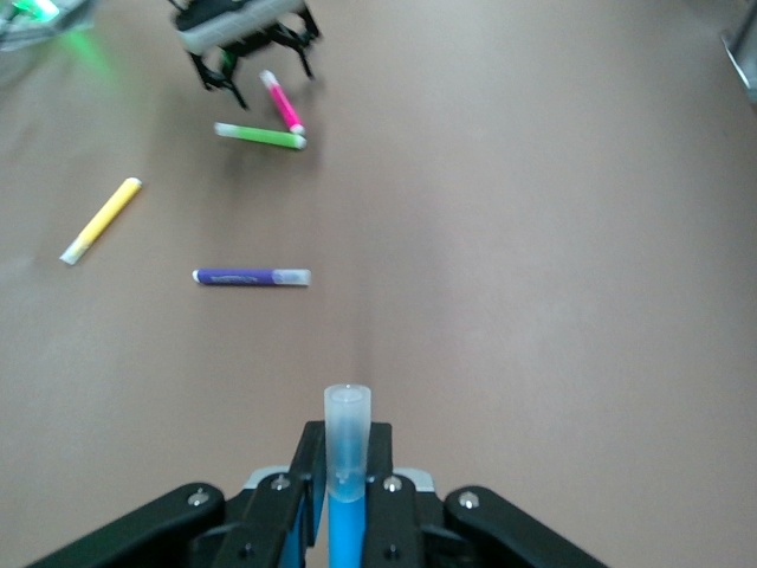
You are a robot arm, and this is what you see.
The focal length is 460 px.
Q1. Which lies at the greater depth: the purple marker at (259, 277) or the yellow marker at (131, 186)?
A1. the yellow marker

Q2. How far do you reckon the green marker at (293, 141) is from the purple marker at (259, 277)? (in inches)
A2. 7.2 inches

